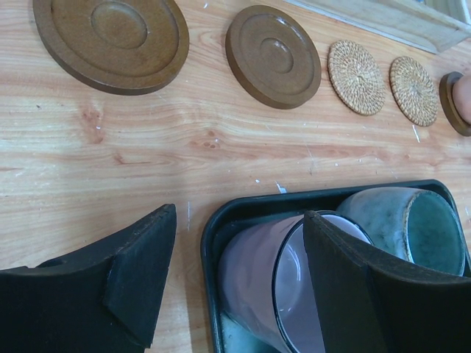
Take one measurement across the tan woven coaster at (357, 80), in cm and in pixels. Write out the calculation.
Physical size ≈ 9.8 cm
Edge pixels: (338, 41), (374, 113)
Size in the image = sqrt((374 - 338)^2 + (113 - 41)^2) = 80 px
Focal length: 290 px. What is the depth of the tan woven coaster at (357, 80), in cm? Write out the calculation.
Depth = focal length * physical size / size in the image = 290 * 9.8 / 80 = 35.5 cm
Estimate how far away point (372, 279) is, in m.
0.07
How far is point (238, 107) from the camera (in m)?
0.27
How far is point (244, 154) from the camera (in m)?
0.26
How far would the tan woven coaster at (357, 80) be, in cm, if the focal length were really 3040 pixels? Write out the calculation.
Depth = focal length * physical size / size in the image = 3040 * 9.8 / 80 = 372.4 cm
